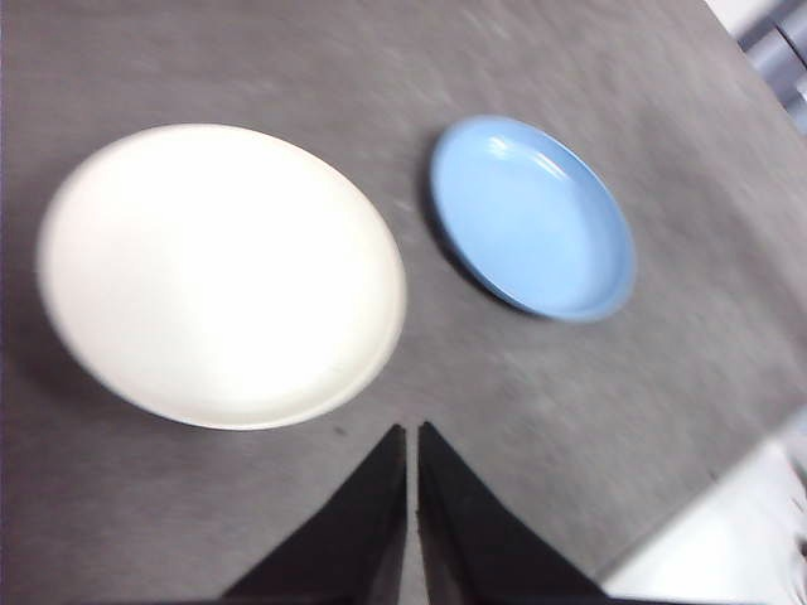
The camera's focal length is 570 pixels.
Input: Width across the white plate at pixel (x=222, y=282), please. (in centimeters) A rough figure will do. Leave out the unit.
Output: 21
